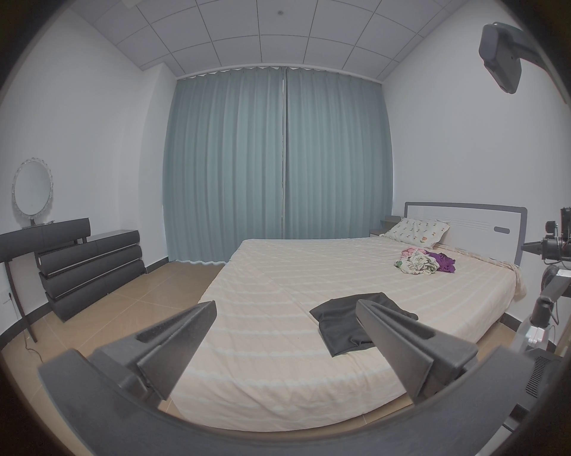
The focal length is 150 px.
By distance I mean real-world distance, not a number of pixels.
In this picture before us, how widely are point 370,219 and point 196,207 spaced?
240.4cm

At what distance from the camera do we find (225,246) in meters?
1.99

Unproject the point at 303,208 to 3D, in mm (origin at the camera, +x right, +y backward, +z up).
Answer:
(236, -1959, 256)

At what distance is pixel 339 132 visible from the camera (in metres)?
1.84

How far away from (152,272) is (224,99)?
249.9cm

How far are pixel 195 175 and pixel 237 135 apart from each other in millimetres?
758

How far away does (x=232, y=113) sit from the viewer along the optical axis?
1712 mm

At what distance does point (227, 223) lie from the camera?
1944 mm

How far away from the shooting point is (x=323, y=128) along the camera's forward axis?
1.82 m

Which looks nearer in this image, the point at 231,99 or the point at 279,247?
the point at 279,247

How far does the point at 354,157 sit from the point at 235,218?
1.79 m

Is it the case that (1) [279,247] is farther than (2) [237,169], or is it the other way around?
(2) [237,169]

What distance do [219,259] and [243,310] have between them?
1.70 meters

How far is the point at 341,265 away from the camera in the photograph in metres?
0.91

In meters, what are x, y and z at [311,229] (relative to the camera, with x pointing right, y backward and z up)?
(0.342, -2.002, -0.014)

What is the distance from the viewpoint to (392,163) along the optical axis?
1921 millimetres

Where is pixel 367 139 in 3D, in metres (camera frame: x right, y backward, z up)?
(1.173, -1.861, 1.276)

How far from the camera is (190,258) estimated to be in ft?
6.49

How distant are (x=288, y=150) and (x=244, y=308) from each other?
1856mm

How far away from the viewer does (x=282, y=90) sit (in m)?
1.70
